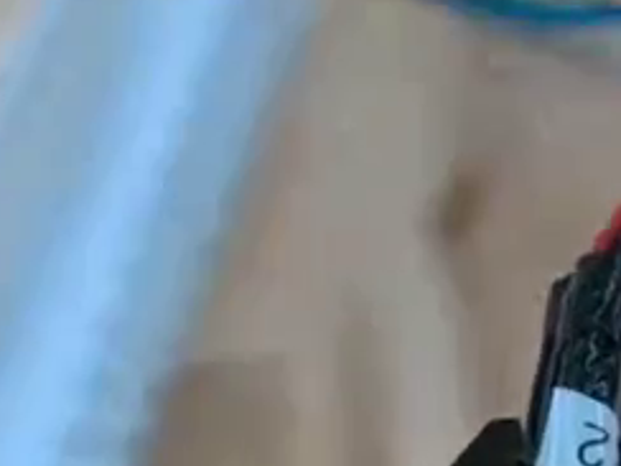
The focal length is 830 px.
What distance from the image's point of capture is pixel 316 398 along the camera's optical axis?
22.3 centimetres

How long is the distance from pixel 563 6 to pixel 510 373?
12.7cm

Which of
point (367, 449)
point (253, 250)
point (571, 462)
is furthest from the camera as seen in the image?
point (253, 250)

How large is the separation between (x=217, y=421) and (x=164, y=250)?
55 mm

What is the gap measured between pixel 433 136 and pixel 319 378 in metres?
0.082

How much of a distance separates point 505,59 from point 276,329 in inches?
4.39

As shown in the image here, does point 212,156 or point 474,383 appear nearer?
point 474,383

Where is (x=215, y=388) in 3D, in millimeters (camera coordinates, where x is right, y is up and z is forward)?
(-25, -42, 230)

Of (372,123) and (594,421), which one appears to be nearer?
(594,421)

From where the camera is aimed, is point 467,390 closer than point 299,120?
Yes

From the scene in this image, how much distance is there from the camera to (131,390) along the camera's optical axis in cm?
23.5

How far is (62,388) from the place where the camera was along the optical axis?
23.8 cm

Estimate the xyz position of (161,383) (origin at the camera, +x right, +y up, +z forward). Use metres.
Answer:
(-0.039, -0.041, 0.234)

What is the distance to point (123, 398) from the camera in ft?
0.767

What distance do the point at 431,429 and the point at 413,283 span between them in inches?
1.66

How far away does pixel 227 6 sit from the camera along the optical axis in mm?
290

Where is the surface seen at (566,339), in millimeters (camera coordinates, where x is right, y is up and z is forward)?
(30, -12, 93)

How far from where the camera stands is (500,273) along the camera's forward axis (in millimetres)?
229

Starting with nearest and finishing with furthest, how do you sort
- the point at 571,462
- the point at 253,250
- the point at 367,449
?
the point at 571,462
the point at 367,449
the point at 253,250

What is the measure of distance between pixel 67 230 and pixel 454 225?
10.9cm

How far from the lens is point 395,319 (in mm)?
229

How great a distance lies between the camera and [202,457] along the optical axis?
0.728 ft

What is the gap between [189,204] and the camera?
25.8 cm
